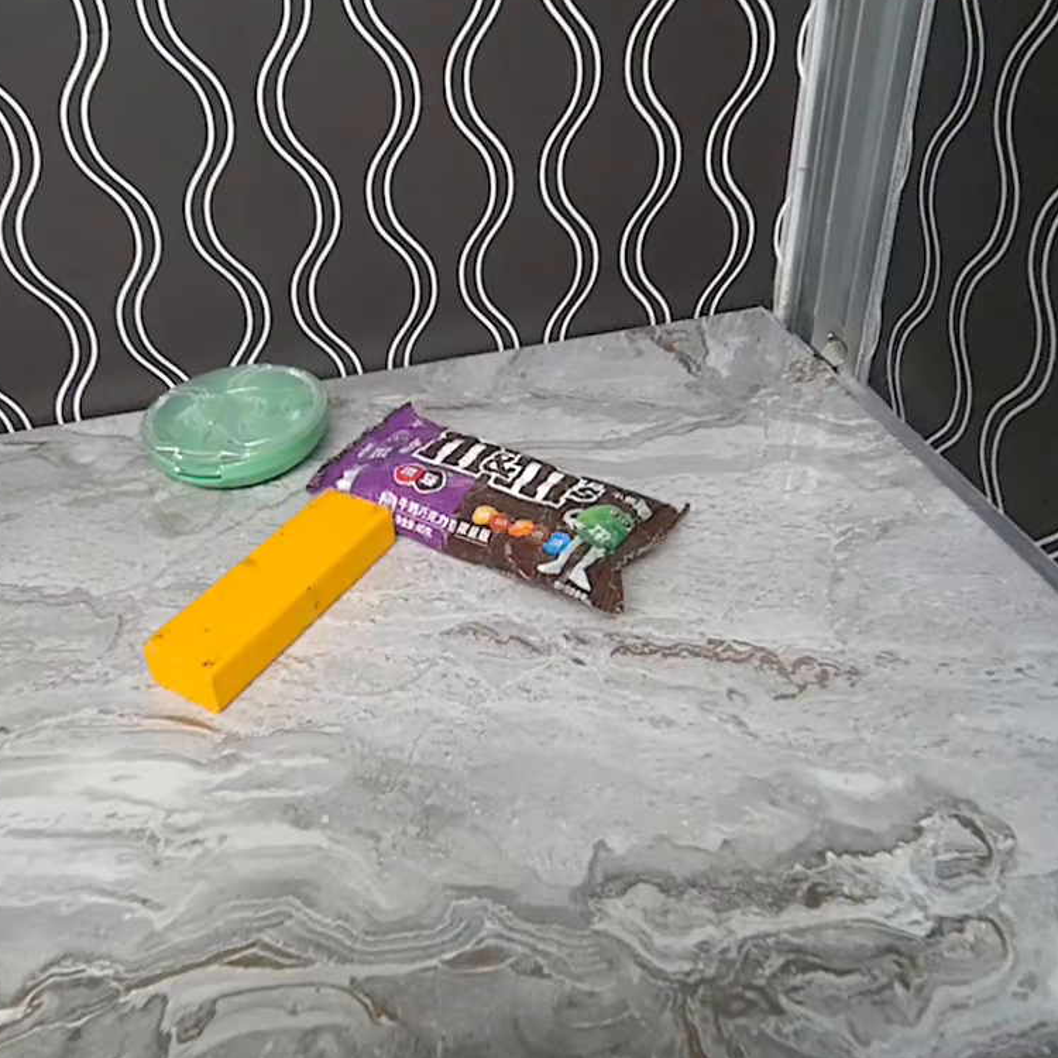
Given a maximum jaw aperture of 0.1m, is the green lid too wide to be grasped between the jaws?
No
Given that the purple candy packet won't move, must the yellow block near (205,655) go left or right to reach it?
Right
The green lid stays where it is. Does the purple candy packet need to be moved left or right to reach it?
Left
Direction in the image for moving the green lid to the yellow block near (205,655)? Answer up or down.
Down
